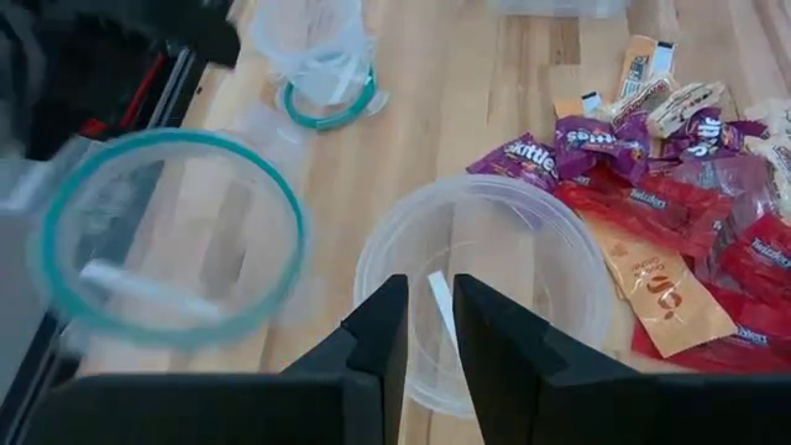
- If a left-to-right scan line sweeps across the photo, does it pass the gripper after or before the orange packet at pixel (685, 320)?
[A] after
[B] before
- B
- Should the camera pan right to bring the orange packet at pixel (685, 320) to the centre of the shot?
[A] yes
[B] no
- A
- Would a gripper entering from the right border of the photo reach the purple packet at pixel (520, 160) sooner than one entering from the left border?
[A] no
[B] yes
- B
